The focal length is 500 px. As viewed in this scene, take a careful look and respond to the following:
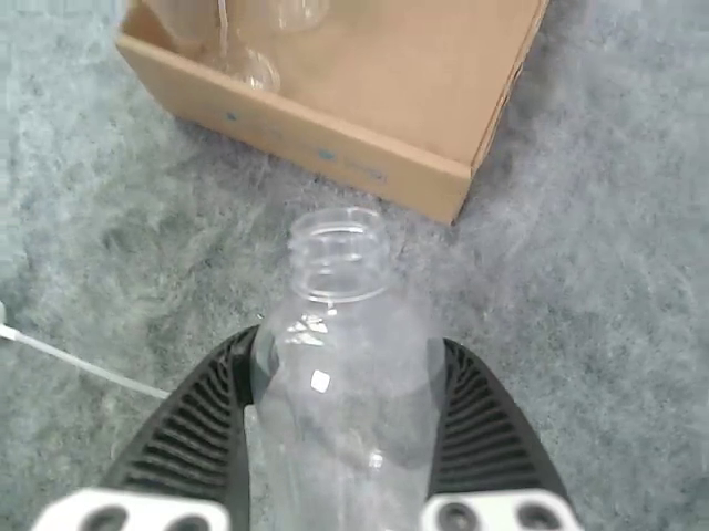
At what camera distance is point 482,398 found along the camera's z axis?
0.343ft

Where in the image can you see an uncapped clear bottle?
(338, 377)

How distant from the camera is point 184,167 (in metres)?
0.254

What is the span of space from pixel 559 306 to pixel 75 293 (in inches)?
8.99

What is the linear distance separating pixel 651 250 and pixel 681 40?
0.127 metres

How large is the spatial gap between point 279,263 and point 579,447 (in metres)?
0.160

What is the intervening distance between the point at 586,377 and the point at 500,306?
0.163 feet

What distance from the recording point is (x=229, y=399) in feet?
0.341

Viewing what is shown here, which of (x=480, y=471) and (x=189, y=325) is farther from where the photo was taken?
(x=189, y=325)

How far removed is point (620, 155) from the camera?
0.256 metres

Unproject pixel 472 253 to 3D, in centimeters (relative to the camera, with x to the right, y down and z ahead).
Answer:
(5.2, -0.6, 24.3)

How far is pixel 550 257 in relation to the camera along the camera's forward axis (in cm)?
24.3

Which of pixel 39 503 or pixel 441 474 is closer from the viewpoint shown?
pixel 441 474

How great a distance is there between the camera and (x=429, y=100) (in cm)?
26.4

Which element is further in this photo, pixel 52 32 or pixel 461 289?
pixel 52 32

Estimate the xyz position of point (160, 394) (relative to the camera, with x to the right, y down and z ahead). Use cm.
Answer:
(-9.1, 5.7, 22.3)

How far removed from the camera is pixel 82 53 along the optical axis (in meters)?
0.275

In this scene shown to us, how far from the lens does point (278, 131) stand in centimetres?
22.5
